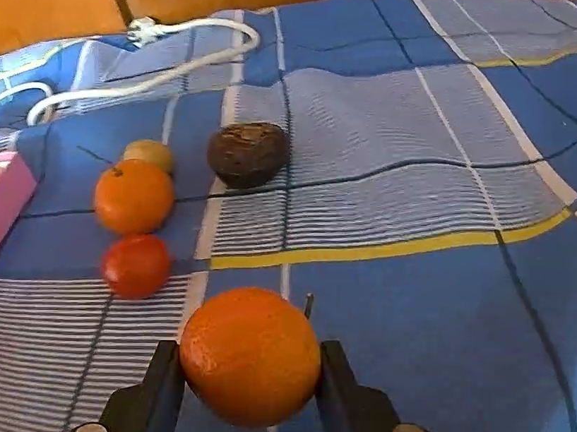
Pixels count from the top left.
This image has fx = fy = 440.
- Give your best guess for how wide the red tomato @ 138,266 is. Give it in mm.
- 31 millimetres
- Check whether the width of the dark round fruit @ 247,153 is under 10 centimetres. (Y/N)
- Y
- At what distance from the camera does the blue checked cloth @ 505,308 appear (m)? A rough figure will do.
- 0.14 metres
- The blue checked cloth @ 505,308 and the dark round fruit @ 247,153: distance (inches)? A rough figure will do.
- 5 inches
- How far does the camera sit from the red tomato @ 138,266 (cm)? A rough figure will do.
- 18 centimetres
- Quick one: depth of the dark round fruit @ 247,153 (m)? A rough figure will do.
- 0.21 metres
